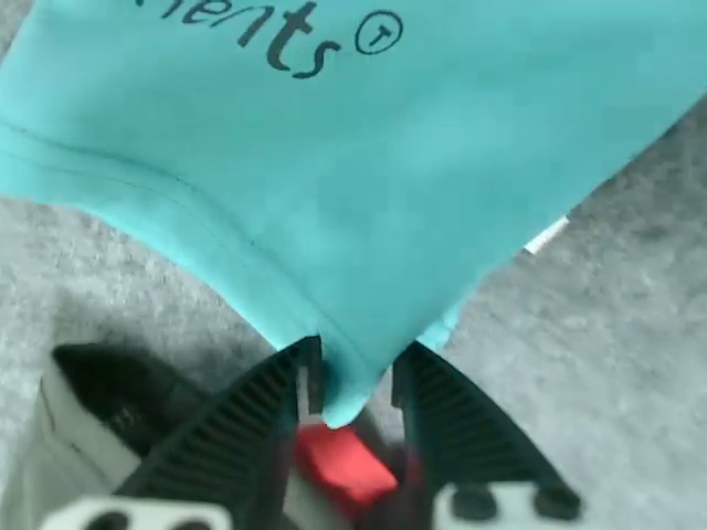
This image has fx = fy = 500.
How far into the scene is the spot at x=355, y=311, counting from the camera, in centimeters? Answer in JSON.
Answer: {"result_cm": 13.3}
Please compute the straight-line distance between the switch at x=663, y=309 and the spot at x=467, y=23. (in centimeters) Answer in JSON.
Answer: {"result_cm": null}
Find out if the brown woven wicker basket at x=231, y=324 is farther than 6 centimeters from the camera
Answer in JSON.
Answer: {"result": null}
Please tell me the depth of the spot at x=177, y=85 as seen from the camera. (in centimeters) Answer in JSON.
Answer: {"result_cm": 12.3}
